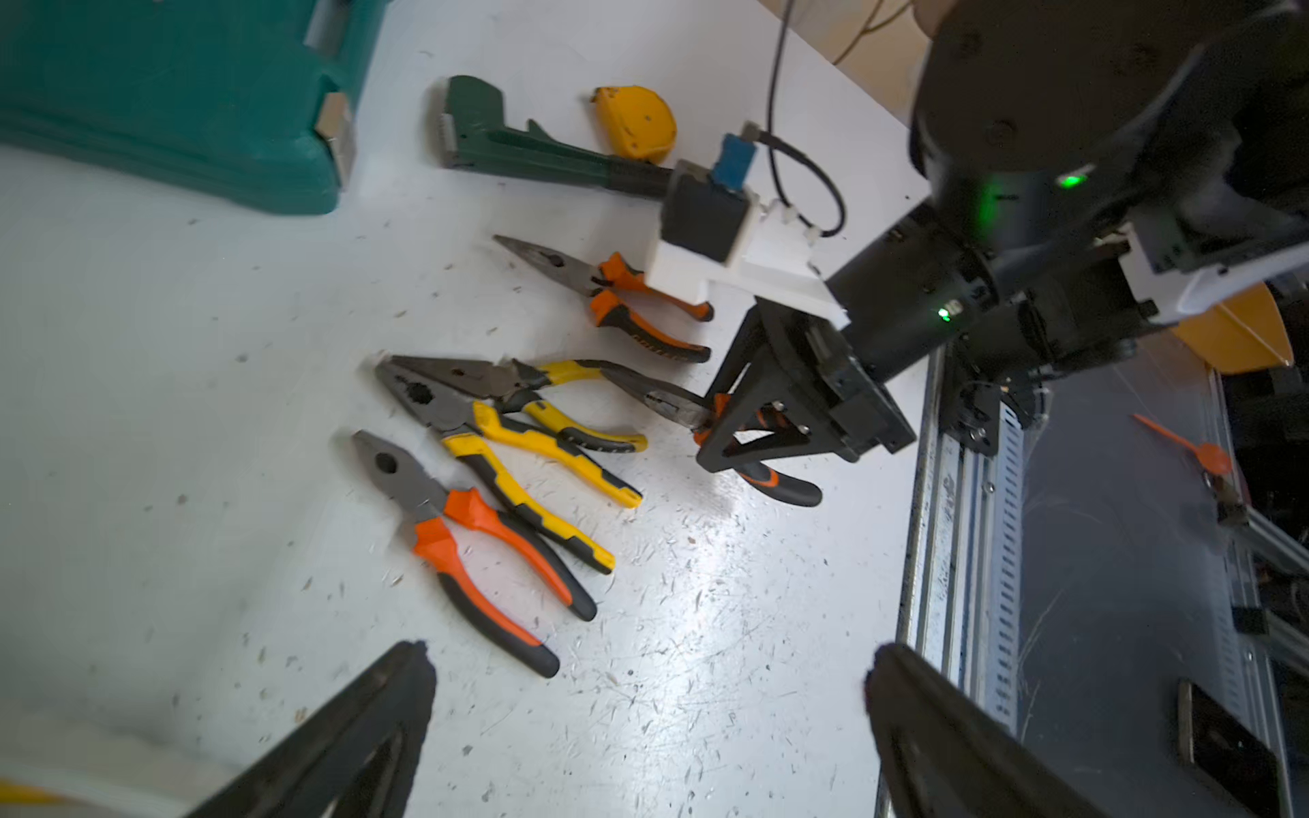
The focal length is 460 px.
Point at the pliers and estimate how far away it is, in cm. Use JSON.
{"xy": [593, 279], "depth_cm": 32.0}
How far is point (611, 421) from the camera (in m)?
0.314
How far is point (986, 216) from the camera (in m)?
0.155
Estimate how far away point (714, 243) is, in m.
0.193
